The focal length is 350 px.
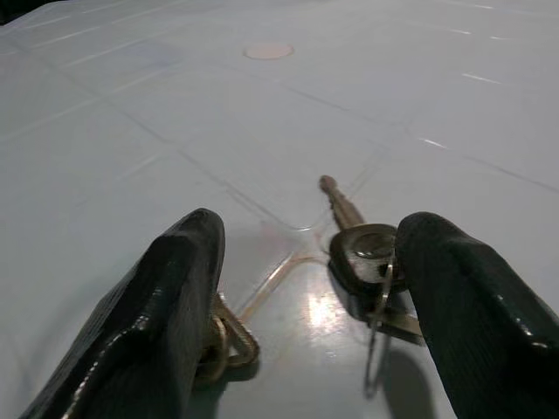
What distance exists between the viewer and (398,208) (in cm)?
15.6

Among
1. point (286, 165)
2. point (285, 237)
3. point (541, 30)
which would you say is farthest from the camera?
point (541, 30)

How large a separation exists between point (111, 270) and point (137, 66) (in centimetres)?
23.9

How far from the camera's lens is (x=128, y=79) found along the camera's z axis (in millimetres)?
293

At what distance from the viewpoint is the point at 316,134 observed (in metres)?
0.209

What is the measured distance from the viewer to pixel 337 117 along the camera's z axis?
225mm

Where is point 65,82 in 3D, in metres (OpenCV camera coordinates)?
(-0.181, -0.102, 0.298)

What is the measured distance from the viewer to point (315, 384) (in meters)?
0.103

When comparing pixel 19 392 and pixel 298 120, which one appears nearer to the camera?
pixel 19 392

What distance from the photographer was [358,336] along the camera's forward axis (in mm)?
113

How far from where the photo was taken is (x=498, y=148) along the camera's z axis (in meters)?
0.185

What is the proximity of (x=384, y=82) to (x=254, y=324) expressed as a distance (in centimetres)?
21.2

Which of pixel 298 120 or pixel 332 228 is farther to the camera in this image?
pixel 298 120

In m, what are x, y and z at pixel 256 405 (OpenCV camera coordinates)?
(-0.007, 0.057, 0.099)

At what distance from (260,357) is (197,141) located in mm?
138

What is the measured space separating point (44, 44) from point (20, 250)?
344 mm

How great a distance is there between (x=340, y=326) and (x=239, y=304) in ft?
0.114

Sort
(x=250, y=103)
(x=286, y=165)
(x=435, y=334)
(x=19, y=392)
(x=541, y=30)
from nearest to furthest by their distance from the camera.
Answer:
1. (x=435, y=334)
2. (x=19, y=392)
3. (x=286, y=165)
4. (x=250, y=103)
5. (x=541, y=30)

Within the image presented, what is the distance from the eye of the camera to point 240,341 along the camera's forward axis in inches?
4.44

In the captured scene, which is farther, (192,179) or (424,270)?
(192,179)

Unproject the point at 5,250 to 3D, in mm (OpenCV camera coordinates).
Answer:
(-116, 20, 149)

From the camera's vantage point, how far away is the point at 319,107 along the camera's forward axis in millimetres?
236

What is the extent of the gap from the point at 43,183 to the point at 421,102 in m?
0.230
